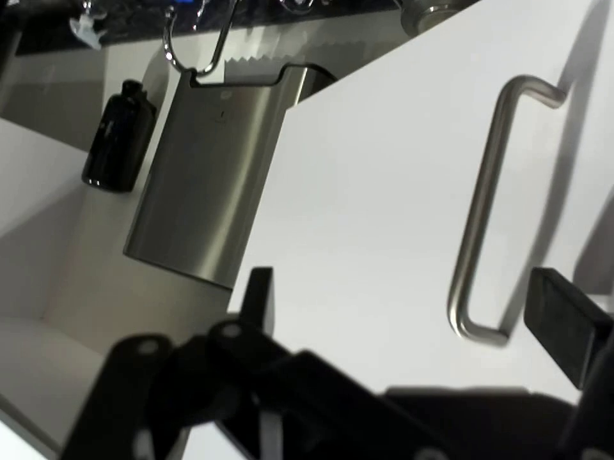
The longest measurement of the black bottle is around 30 cm.
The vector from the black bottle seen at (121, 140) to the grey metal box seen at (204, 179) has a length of 53 cm.
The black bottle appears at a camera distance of 122 cm.
